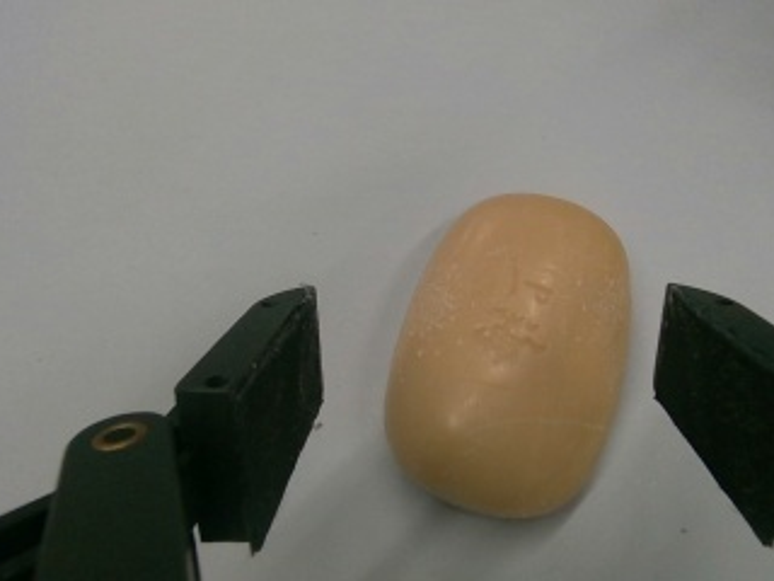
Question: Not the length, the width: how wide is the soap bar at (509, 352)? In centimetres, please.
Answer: It measures about 5.7 centimetres.

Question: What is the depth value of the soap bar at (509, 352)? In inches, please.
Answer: Depth: 5.0 inches.

